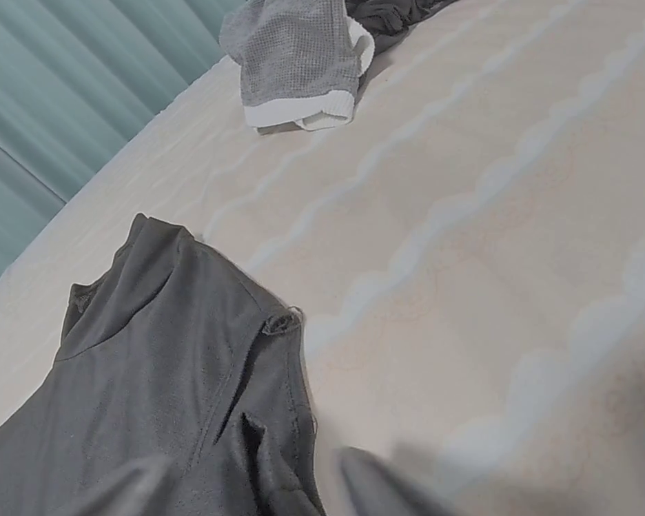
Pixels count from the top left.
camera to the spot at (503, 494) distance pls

85 millimetres

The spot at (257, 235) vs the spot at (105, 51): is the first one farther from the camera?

No

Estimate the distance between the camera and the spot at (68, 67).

1101 millimetres

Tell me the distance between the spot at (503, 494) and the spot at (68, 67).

1681 millimetres

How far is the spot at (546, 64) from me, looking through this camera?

192 millimetres

